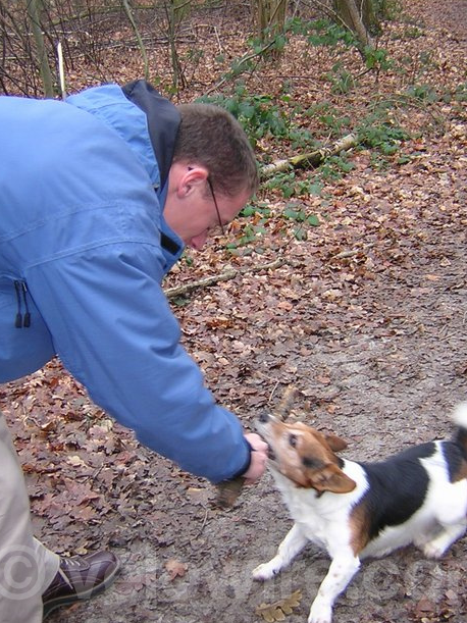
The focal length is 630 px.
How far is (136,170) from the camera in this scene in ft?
6.62

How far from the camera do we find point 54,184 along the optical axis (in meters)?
1.88

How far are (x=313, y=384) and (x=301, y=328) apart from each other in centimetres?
92

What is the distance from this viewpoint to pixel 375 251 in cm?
711

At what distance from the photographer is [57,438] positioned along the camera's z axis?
15.1 feet

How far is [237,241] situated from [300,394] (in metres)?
3.31

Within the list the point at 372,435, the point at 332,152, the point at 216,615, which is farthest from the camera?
the point at 332,152

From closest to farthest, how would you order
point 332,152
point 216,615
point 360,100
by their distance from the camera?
point 216,615 < point 332,152 < point 360,100

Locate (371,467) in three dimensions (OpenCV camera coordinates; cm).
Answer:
(72, 81, 324)

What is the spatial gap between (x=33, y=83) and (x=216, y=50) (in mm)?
5556

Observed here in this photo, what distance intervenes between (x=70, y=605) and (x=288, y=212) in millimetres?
5832

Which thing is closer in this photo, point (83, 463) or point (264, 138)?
point (83, 463)

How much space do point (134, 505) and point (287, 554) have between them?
3.58ft

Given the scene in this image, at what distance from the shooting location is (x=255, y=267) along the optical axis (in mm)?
6995

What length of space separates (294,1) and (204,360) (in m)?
11.8

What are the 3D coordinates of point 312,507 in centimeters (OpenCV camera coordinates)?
(38, 95, 300)

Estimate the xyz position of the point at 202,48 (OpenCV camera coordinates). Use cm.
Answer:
(-71, -602, 1469)

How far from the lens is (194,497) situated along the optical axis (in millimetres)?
3908

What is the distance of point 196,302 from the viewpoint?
6.49m

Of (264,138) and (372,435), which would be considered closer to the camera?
(372,435)

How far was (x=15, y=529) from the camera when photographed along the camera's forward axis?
7.70 feet

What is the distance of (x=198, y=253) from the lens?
7.57 m

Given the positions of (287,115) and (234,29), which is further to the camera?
(234,29)
